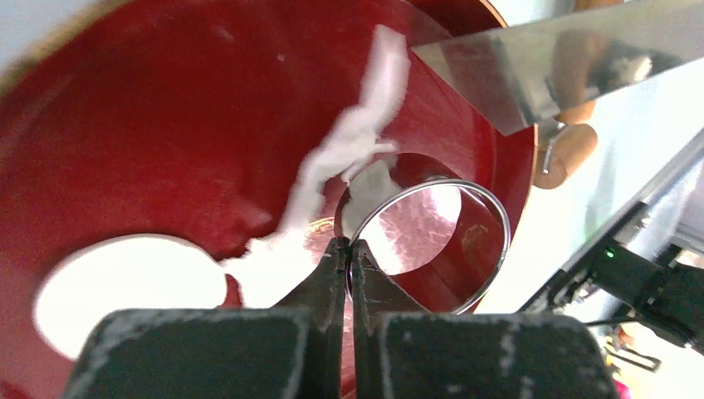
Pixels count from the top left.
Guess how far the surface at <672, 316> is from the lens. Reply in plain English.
Approximately 39.5 cm.
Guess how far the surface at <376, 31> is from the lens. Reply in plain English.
Approximately 15.3 cm.
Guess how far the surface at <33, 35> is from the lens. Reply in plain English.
Approximately 9.9 cm.
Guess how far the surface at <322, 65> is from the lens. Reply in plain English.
Approximately 14.7 cm.
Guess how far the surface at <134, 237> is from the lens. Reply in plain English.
Approximately 13.5 cm.
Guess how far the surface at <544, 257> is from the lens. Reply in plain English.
Approximately 39.8 cm.
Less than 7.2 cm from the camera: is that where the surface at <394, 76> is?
no
